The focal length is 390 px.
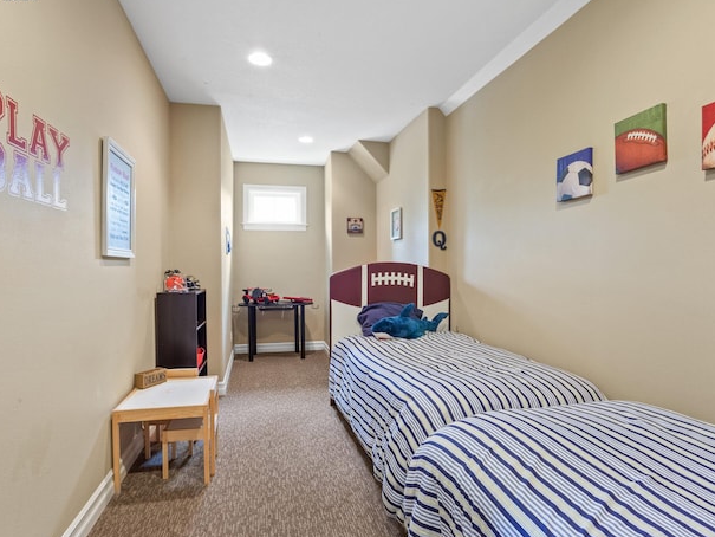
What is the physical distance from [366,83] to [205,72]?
120 centimetres

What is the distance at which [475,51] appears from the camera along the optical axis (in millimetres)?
2580

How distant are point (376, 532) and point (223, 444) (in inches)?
50.4

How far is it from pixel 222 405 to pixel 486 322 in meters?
2.26

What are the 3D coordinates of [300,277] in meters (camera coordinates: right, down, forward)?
(-0.79, 0.12, 5.43)

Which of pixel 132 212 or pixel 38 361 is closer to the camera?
pixel 38 361

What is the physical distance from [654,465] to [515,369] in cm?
95

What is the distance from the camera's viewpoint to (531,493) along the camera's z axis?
3.31 ft

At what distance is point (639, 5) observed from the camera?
5.60 ft

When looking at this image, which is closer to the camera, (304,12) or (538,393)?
(538,393)

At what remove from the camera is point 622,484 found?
992 mm

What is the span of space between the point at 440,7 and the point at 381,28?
0.37 meters

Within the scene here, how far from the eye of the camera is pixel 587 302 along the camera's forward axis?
201 cm

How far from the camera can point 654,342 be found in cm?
167

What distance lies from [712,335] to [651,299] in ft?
0.86

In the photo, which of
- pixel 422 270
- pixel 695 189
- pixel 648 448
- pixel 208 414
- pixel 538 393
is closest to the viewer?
pixel 648 448

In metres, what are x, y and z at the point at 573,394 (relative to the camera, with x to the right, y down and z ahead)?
(1.02, 0.59, 1.81)

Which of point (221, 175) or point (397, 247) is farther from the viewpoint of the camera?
point (397, 247)

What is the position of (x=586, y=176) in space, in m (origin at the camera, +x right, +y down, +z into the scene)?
(1.19, -0.48, 1.99)

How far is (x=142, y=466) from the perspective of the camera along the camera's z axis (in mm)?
2239

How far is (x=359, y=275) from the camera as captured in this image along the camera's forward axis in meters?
3.47

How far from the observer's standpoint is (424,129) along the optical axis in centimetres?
358

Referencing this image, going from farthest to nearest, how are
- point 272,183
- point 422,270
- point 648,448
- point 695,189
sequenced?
1. point 272,183
2. point 422,270
3. point 695,189
4. point 648,448
